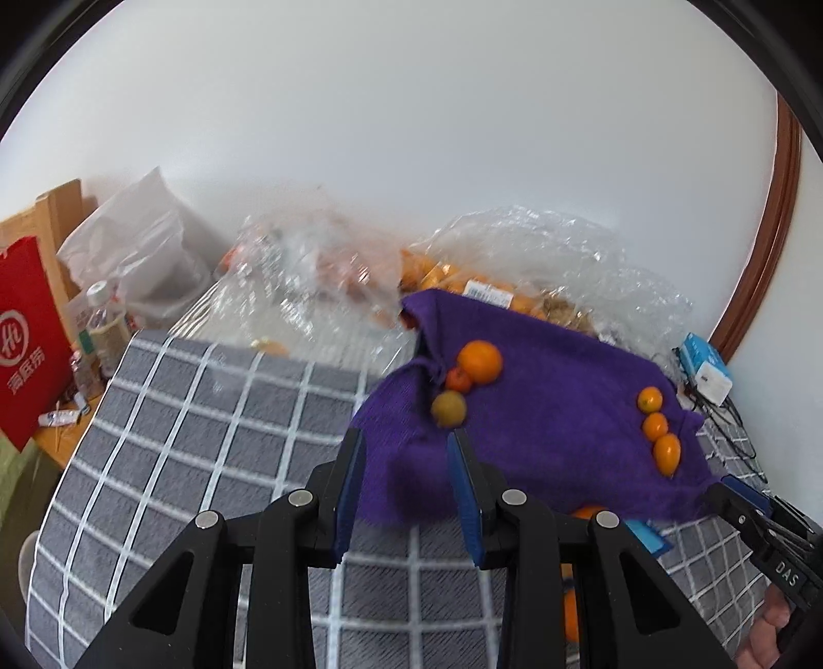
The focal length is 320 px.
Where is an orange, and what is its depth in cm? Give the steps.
Pixel: (478, 358)
Endpoints: (466, 344), (497, 377)
Span in pixels = √((497 - 466)² + (377 - 344)²) = 45 px
Actual span ≈ 3.9 cm
Distance = focal length × actual span / span in pixels = 320 × 3.9 / 45 = 27.7 cm
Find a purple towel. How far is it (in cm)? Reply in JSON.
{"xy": [558, 421], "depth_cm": 25.6}
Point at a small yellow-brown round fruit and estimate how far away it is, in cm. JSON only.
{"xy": [450, 405], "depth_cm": 22.2}
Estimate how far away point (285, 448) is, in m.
0.19
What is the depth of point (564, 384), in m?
0.30
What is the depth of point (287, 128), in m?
0.33
